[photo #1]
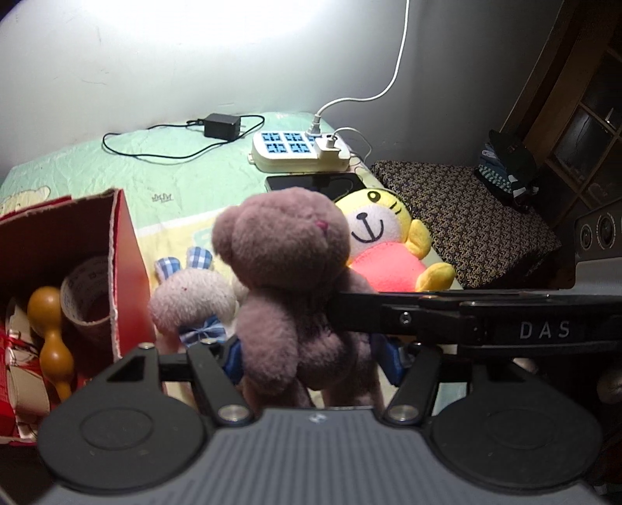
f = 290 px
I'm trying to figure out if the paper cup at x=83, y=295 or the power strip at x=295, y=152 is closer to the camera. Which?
The paper cup
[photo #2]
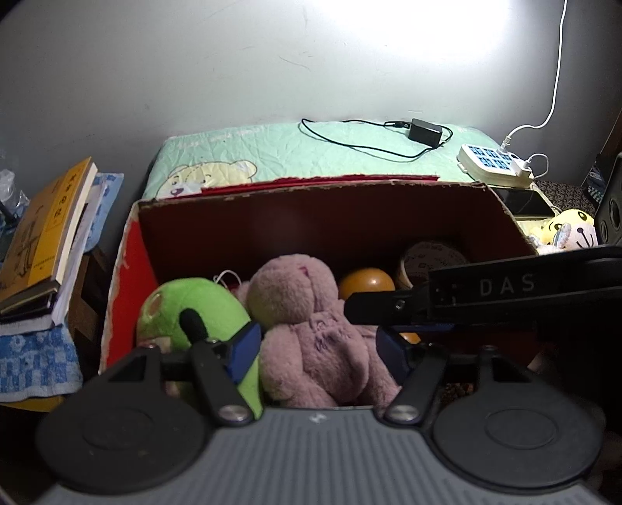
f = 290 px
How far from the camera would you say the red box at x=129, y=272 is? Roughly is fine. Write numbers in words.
Fifteen centimetres
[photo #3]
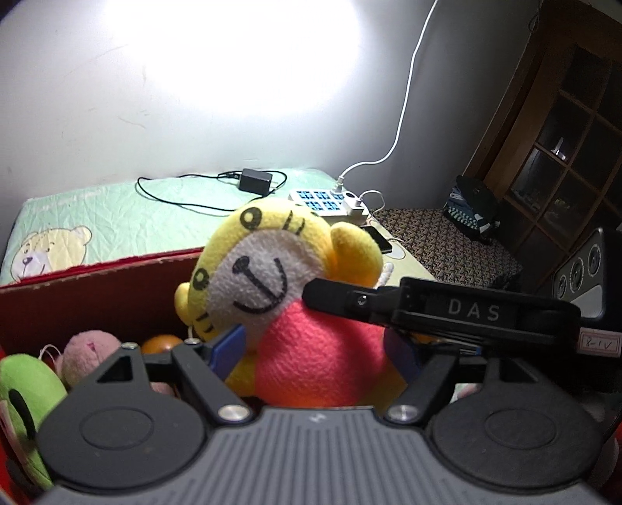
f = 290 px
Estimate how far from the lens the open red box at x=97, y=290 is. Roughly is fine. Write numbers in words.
Nineteen centimetres
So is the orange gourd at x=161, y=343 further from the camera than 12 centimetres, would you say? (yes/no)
Yes
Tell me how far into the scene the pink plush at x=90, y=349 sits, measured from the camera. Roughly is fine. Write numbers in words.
Sixteen centimetres
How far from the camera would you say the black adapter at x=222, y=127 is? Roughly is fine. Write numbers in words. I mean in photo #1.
Forty-nine centimetres
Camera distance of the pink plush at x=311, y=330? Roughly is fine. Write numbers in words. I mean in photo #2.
Seventeen centimetres
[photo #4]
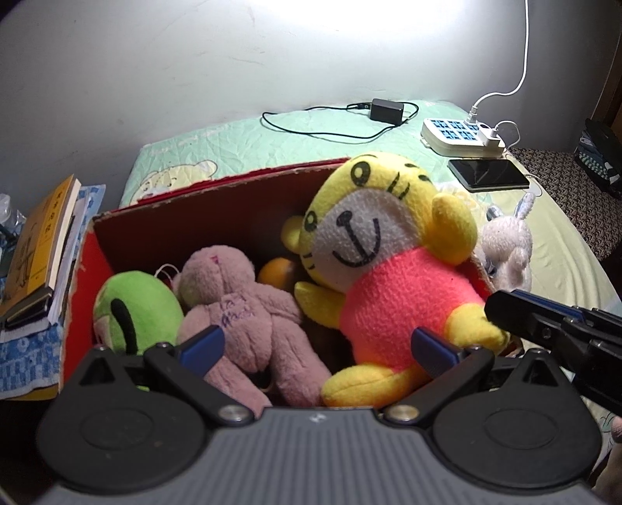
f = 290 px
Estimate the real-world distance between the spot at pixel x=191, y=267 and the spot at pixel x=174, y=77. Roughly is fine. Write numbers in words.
Forty-five centimetres
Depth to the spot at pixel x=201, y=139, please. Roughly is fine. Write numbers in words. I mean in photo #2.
Forty-eight centimetres
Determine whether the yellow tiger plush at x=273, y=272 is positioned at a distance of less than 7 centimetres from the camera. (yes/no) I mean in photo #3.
No
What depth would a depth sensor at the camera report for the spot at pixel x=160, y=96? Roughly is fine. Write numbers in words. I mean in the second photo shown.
Forty-two centimetres
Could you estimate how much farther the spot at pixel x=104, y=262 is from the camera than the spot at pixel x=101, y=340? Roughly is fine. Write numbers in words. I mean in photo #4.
Six centimetres
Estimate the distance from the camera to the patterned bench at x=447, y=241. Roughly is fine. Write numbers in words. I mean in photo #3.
One hundred four centimetres
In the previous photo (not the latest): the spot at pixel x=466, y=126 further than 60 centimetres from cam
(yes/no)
Yes
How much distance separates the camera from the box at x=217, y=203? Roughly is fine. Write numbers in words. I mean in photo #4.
Twenty-three centimetres
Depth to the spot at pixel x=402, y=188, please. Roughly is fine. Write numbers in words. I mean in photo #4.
Eighteen centimetres
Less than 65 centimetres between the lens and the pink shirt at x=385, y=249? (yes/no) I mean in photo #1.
Yes
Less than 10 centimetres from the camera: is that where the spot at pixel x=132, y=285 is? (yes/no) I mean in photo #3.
No
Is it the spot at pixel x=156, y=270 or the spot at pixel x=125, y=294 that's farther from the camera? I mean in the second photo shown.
The spot at pixel x=156, y=270
